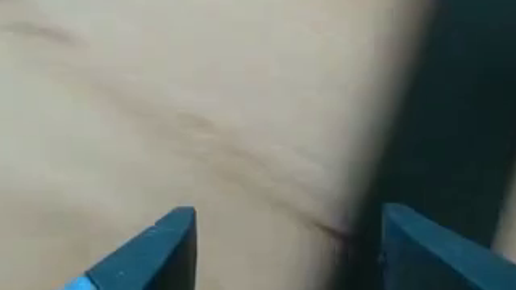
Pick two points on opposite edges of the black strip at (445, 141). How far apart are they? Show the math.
Actual span ≈ 4.3 cm
Edge pixels: (393, 123), (514, 166)
Span in the image = √((514 - 393)² + (166 - 123)²) = 128 px
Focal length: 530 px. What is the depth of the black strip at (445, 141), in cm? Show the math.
Distance = focal length · actual span / span in the image = 530 · 4.3 / 128 = 17.8 cm
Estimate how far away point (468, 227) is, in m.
0.171
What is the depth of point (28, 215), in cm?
16.7
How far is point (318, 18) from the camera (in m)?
0.172
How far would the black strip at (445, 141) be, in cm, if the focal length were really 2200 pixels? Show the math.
Distance = focal length · actual span / span in the image = 2200 · 4.3 / 128 = 73.9 cm
